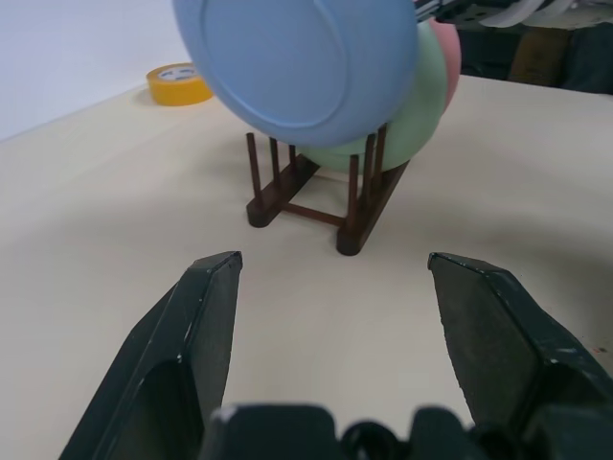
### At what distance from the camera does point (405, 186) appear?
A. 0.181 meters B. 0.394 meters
B. 0.394 meters

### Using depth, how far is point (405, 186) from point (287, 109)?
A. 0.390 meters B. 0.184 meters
B. 0.184 meters

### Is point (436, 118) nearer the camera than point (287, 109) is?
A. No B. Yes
A. No

